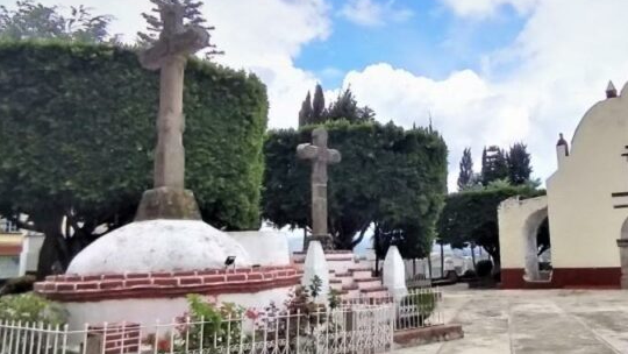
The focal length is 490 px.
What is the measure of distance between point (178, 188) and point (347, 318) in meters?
2.91

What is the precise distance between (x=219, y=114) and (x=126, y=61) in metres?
2.46

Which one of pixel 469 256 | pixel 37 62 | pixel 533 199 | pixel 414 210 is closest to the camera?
pixel 37 62

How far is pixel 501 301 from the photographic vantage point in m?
16.9

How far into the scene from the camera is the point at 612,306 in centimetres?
1295

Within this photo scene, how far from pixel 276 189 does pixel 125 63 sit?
7329mm

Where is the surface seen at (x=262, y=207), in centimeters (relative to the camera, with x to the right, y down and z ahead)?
(-177, 120, 1925)

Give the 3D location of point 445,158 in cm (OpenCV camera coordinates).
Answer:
(549, -73, 1946)

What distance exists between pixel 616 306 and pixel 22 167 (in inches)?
615

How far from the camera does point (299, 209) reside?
61.1ft

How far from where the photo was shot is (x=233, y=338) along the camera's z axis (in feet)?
16.1

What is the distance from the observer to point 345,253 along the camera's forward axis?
12.1 meters

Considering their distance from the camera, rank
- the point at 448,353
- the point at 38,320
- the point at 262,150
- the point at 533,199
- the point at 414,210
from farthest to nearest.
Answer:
the point at 533,199 → the point at 414,210 → the point at 262,150 → the point at 448,353 → the point at 38,320

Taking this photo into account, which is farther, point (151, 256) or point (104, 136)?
point (104, 136)

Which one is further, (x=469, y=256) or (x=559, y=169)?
(x=469, y=256)

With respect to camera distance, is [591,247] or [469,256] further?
[469,256]

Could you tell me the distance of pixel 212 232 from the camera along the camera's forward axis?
6.53 meters

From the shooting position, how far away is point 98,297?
5.29 metres

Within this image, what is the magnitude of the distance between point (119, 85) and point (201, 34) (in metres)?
6.52

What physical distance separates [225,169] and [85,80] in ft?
12.2

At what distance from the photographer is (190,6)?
93.1 feet

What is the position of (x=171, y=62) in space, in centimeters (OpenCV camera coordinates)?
(-191, -160, 747)

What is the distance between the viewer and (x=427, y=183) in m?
18.5
